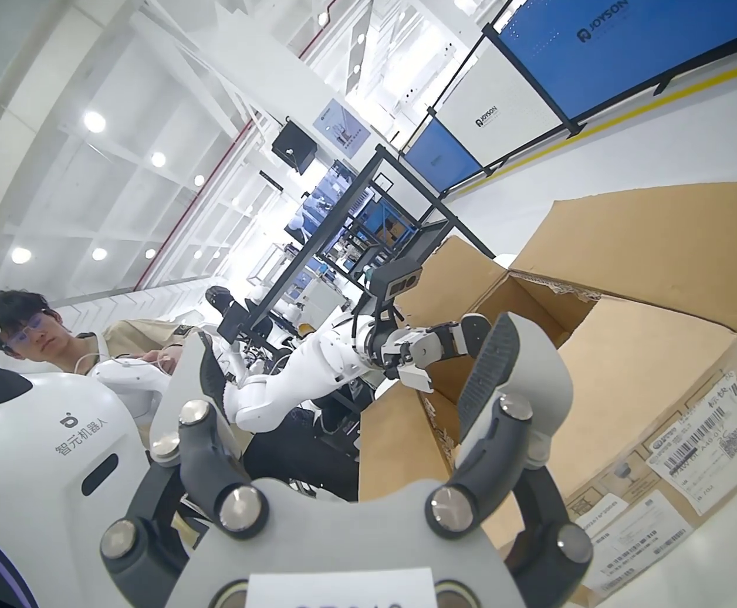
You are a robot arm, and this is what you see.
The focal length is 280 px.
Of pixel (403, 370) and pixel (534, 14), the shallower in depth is pixel (403, 370).
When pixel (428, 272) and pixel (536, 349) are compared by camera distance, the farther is pixel (428, 272).
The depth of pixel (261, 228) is five hundred seventy-seven centimetres.
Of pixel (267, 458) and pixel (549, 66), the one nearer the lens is pixel (267, 458).
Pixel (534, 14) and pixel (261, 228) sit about five hundred twenty-one centimetres from each other.
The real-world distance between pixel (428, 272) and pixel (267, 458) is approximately eighty-three centimetres.
